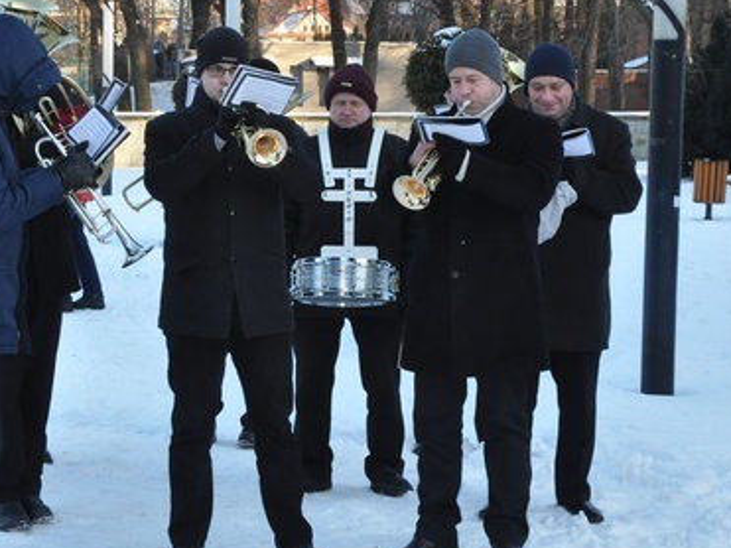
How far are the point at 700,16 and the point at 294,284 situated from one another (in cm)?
3578

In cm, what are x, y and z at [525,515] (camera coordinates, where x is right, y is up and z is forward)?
(56, -85, 614)

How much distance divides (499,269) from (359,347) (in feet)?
5.39

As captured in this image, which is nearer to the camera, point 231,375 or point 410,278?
point 410,278

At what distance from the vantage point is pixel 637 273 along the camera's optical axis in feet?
49.3

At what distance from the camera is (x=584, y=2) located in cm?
4012

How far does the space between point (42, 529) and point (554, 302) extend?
86.9 inches

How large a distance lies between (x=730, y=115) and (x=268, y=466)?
2539 centimetres

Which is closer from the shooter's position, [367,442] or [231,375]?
[367,442]

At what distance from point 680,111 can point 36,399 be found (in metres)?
4.40

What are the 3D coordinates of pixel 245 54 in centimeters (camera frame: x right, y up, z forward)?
(-43, 79, 626)

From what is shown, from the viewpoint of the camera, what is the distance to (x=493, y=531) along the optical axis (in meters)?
6.10

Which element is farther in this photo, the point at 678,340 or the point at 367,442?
the point at 678,340

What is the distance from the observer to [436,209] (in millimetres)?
6166

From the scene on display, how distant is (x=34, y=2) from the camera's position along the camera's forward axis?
1000 centimetres

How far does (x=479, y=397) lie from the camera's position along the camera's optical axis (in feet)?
20.4

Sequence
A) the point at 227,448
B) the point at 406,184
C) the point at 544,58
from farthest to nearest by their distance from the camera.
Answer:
1. the point at 227,448
2. the point at 544,58
3. the point at 406,184

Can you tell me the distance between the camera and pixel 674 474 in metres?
7.67

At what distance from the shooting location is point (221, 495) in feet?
24.4

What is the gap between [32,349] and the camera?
6.66 meters

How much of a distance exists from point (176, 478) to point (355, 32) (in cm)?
5186

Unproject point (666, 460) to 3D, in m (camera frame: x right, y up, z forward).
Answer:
(1.36, -0.84, 7.94)

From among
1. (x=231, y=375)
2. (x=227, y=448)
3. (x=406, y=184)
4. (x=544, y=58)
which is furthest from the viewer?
(x=231, y=375)
